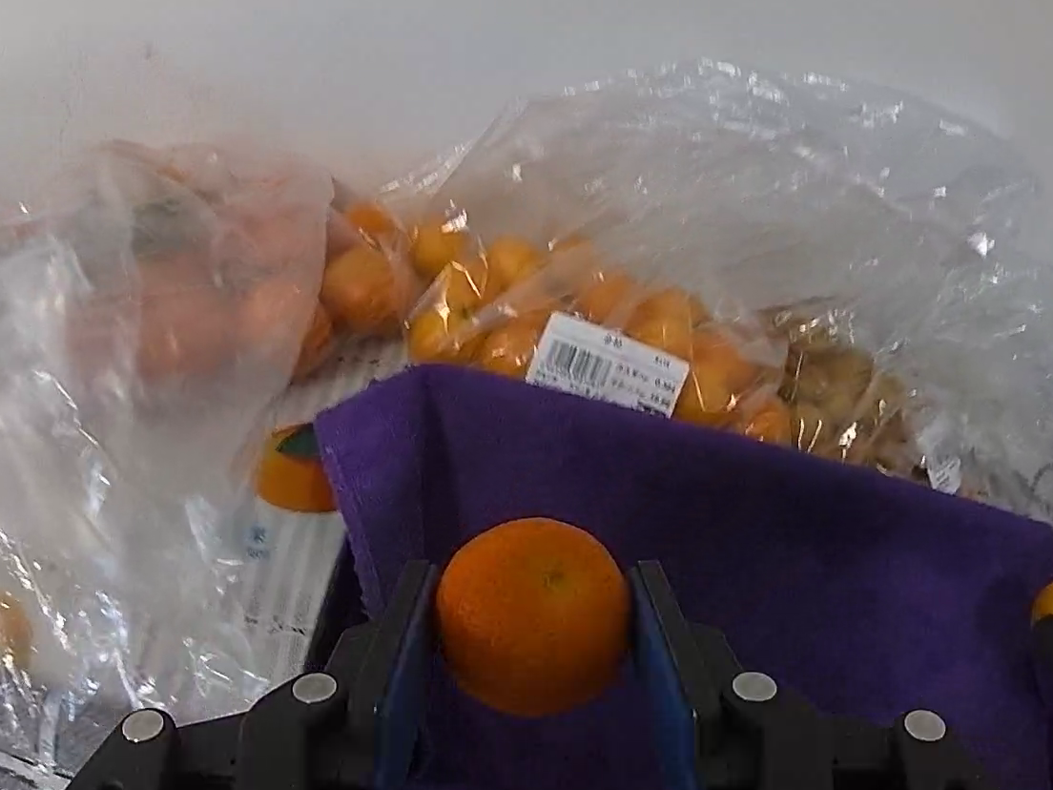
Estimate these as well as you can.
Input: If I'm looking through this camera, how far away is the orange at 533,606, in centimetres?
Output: 9.8cm or so.
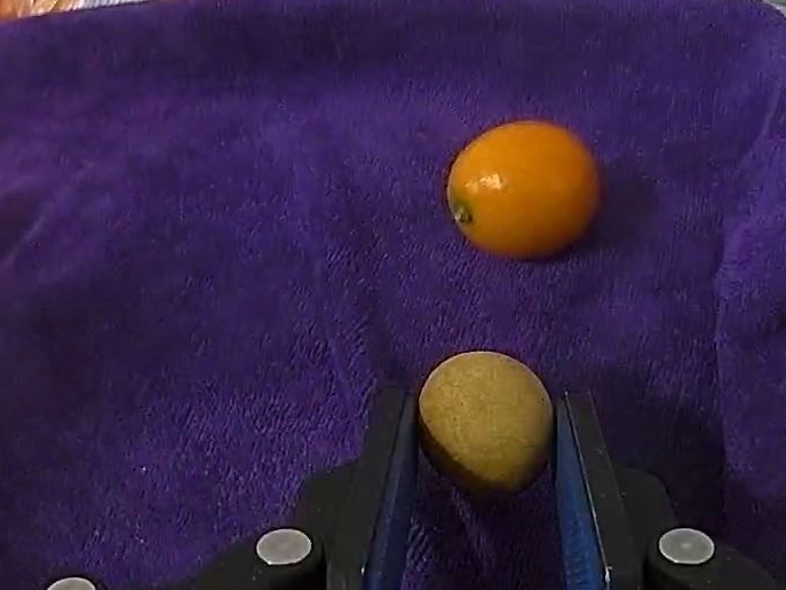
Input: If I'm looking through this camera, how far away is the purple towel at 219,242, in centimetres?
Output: 18.4cm or so.
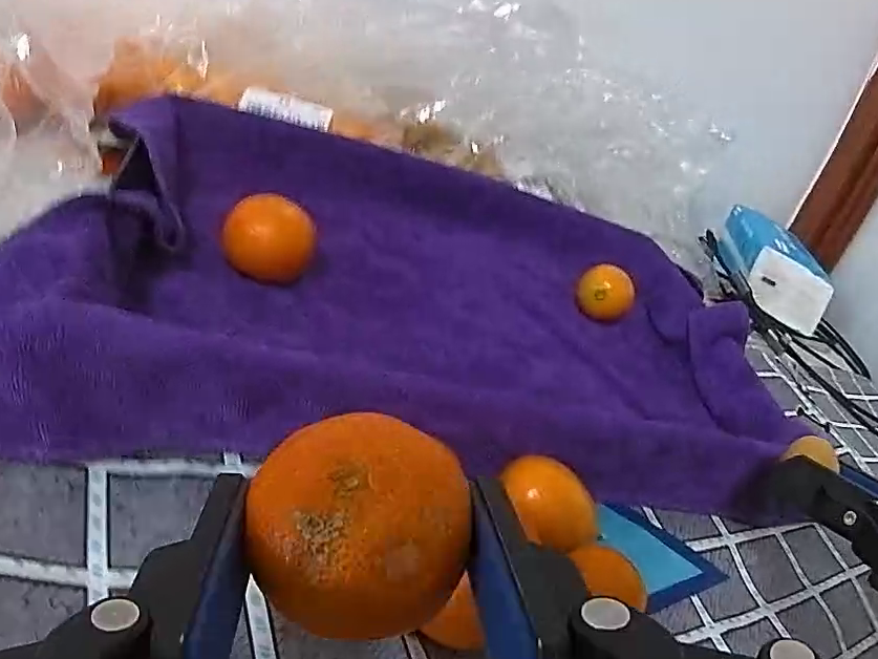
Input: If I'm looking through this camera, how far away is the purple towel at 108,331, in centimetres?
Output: 16.9cm or so.
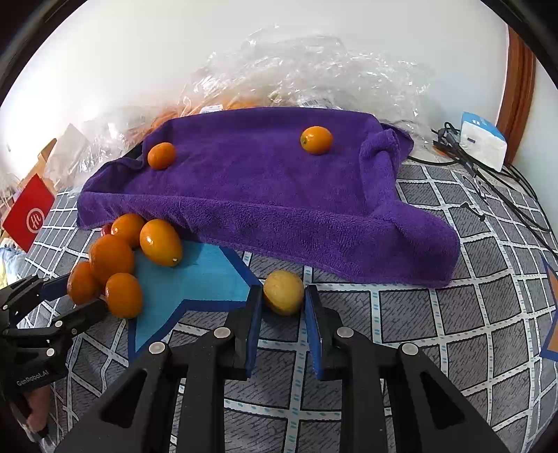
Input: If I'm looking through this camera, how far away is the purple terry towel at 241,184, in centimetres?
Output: 19.5cm or so.
